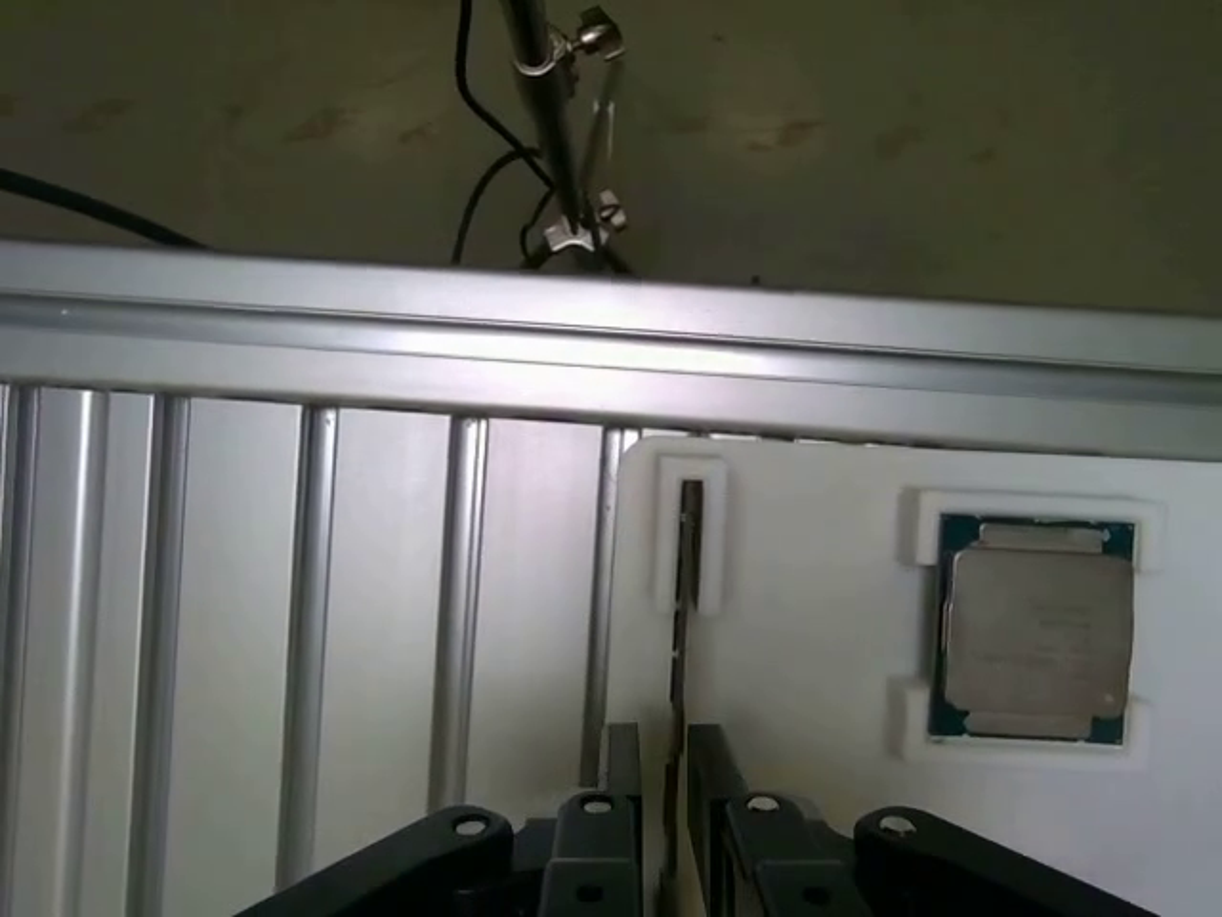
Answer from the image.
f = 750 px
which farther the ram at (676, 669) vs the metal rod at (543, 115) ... metal rod
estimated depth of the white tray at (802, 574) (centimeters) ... 18.6
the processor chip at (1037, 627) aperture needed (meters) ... 0.043
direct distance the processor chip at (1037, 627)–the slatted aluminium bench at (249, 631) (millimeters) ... 193
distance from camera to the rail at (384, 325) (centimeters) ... 19.6
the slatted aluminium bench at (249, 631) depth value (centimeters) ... 19.4
